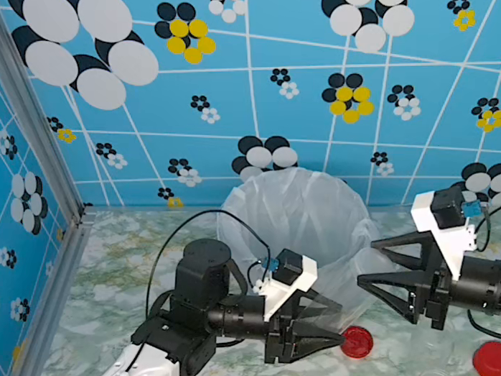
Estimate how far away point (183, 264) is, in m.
0.603
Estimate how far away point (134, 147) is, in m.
1.140
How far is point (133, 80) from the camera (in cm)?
101.4
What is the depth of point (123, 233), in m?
1.194
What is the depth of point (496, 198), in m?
1.249
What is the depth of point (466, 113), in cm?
107.4
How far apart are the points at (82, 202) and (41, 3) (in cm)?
47.1
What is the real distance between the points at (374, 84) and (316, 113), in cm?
13.0
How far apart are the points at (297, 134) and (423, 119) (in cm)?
26.3
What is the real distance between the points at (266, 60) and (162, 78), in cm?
20.4
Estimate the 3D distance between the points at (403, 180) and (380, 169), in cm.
6.8
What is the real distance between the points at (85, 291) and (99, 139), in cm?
32.5
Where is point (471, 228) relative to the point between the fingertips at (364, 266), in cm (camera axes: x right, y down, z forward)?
9.7, -3.9, -8.2
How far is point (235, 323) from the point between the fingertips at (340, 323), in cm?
14.2
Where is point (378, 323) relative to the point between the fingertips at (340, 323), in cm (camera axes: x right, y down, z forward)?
10.4, 4.2, 33.4
